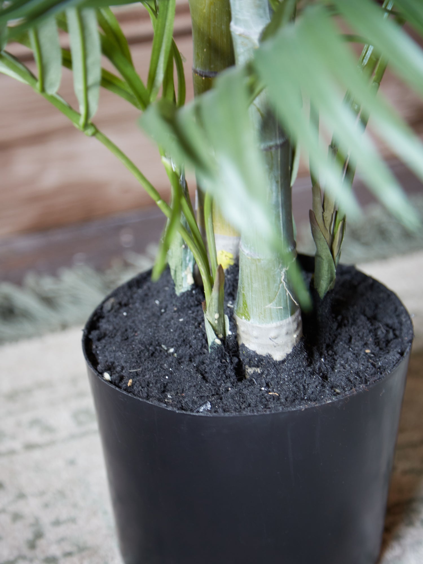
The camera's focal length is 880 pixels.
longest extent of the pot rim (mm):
152
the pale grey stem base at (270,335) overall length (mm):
35
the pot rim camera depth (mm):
435
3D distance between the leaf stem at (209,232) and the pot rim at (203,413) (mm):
92
